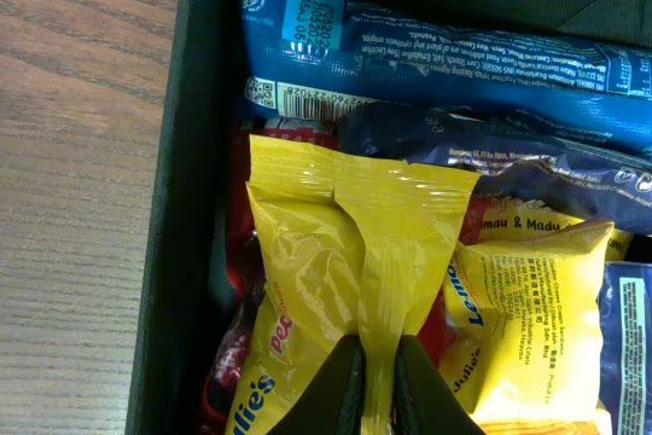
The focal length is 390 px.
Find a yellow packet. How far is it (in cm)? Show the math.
Pixel: (522, 285)
Endpoints: (453, 322), (599, 328)
Apparent size = √((599 − 453)² + (328 − 322)²) = 146 px
Physical size ≈ 4.1 cm
Depth = focal length × physical size ÷ apparent size = 390 × 4.1 ÷ 146 = 11.0 cm
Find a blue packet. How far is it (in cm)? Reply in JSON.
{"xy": [342, 54], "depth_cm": 11.7}
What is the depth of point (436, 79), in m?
0.120
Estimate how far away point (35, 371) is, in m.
0.146
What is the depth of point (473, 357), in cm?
11.5
